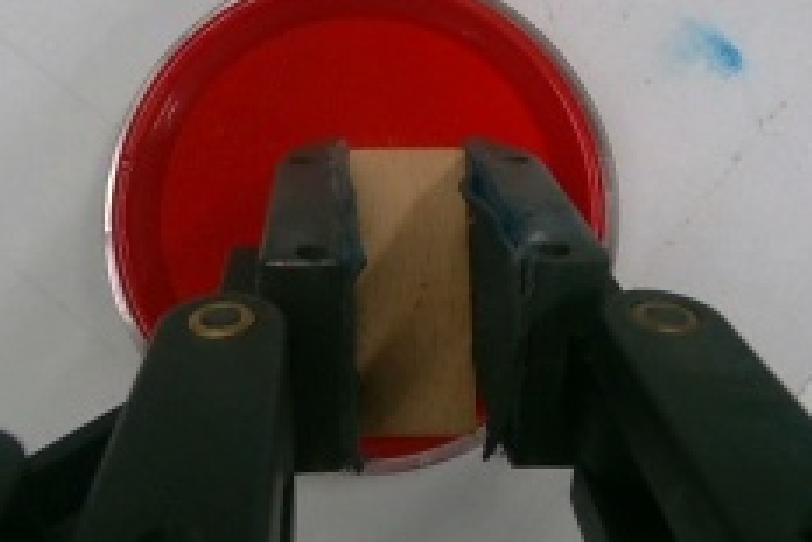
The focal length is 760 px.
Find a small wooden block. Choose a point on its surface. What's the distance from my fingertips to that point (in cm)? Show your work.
Where the fingertips would meet: pixel (397, 222), depth ~ 10.8 cm
Small wooden block: pixel (414, 284), depth ~ 10.3 cm
Ahead = object depth - fingertip depth = 10.3 - 10.8 = -0.5 cm
Right of the fingertips ~ 0.2 cm
Down from the fingertips ~ 0.9 cm
Distance = sqrt(ahead**2 + right**2 + down**2) = sqrt((-0.5)**2 + 0.2**2 + 0.9**2) = 1.0 cm
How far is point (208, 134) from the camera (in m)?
0.121
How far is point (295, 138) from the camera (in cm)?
12.0
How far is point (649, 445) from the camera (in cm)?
6.6
